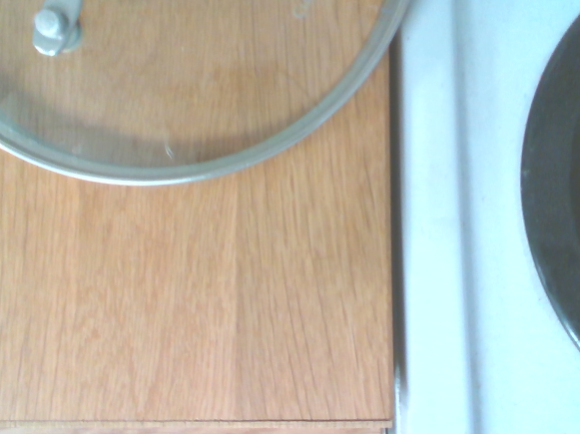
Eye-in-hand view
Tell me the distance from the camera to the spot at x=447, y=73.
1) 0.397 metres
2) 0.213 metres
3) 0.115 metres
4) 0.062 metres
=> 2)
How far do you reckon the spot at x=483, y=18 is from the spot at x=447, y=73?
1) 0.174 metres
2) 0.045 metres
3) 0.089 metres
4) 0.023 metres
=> 4)
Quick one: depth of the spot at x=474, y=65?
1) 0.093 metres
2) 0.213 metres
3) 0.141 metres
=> 2)
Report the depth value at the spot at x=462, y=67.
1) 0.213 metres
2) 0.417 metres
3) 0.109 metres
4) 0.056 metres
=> 1)
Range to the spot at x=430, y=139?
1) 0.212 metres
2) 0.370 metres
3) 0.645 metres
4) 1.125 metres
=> 1)
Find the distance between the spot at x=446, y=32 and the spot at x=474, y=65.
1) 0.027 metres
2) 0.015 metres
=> 2)
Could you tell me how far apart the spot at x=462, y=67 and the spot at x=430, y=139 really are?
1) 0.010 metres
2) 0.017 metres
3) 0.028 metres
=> 3)
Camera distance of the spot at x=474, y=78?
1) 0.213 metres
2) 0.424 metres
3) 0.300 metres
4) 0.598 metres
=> 1)
